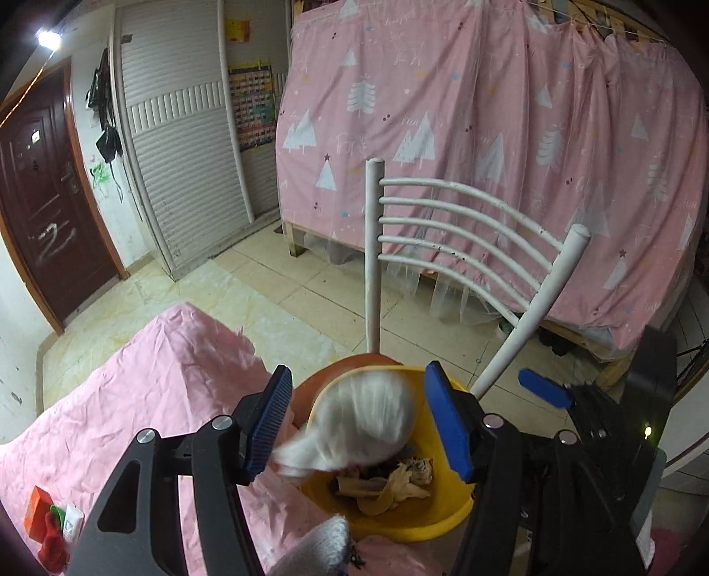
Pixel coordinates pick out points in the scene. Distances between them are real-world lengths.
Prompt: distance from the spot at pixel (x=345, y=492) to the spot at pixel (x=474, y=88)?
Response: 120.9 centimetres

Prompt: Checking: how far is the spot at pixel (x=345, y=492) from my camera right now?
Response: About 36.5 centimetres.

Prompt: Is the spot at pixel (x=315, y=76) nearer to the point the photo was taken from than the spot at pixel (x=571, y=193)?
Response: nope

